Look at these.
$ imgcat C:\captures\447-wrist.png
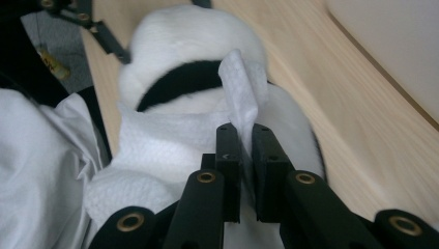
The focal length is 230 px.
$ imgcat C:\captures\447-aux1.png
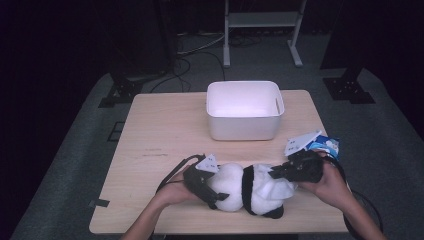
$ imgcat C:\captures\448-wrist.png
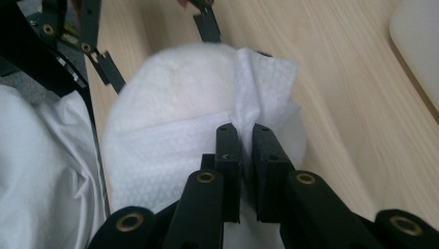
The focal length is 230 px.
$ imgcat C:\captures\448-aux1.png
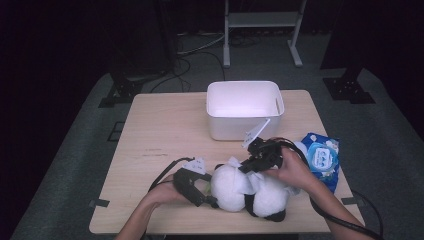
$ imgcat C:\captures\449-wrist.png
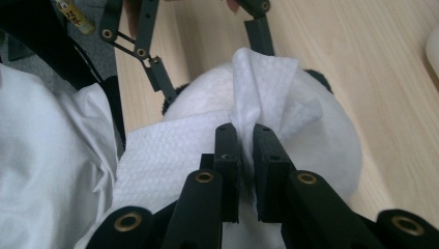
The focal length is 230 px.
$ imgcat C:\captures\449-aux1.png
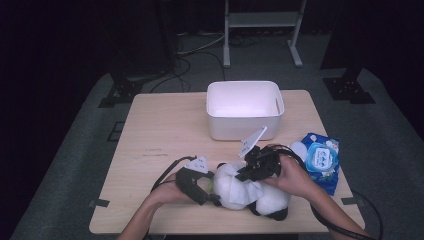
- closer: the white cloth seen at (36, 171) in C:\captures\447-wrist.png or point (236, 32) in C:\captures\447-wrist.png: Point (236, 32) in C:\captures\447-wrist.png
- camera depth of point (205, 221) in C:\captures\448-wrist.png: 52 millimeters
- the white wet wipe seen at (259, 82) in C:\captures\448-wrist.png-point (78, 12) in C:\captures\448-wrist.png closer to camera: The white wet wipe seen at (259, 82) in C:\captures\448-wrist.png
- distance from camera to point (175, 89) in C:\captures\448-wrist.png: 132 millimeters
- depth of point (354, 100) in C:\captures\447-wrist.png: 248 millimeters
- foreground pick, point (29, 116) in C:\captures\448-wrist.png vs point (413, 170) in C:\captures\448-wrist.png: Point (413, 170) in C:\captures\448-wrist.png
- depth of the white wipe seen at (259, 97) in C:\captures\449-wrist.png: 103 millimeters
